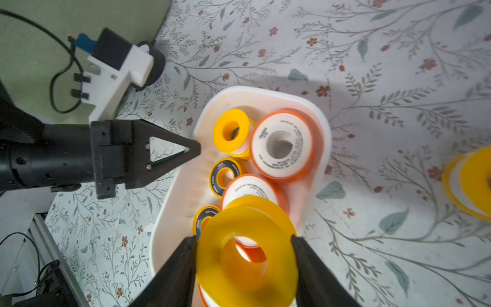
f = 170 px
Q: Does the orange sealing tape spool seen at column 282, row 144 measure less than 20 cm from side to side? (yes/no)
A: Yes.
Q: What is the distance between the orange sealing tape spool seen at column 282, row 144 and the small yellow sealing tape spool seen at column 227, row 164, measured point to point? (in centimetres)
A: 8.0 cm.
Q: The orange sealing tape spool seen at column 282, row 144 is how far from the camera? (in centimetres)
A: 20.2 cm.
